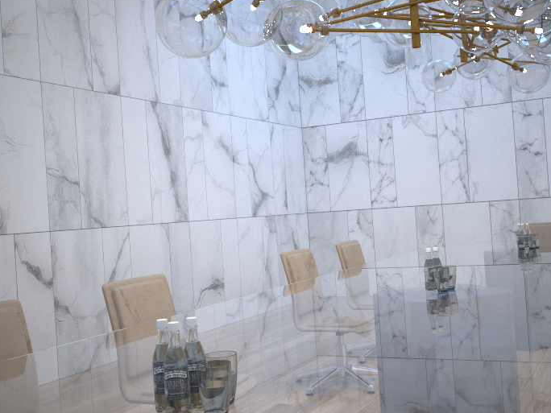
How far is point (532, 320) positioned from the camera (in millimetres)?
2516

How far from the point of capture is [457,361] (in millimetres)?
1947

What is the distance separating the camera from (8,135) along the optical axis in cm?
569

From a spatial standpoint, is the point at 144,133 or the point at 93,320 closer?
the point at 93,320

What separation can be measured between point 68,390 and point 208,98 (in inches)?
258

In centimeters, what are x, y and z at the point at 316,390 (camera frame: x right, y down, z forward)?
(10, 45, 176)

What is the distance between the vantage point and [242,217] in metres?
8.81

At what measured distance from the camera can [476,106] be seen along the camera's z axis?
9263mm

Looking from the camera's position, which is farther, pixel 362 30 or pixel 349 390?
pixel 362 30

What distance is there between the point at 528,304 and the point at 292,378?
139 centimetres

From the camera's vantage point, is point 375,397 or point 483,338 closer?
point 375,397

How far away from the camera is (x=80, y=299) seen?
6275mm

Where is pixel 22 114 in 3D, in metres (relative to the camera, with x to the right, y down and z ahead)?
(-2.03, -0.74, 5.82)

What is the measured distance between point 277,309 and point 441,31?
1.58 m

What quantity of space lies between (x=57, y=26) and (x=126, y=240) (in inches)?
79.9

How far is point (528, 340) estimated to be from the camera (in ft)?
7.12

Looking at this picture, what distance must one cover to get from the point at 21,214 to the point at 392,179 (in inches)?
215

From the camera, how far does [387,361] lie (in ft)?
6.64

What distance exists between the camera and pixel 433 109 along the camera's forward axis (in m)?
9.51

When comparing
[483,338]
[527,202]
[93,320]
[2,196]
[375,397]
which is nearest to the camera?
[375,397]

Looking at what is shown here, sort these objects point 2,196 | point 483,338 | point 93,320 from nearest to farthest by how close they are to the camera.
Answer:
point 483,338
point 2,196
point 93,320

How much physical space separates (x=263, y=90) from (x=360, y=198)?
6.74 ft

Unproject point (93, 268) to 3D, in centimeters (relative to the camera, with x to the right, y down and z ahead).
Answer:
(-162, 55, 643)
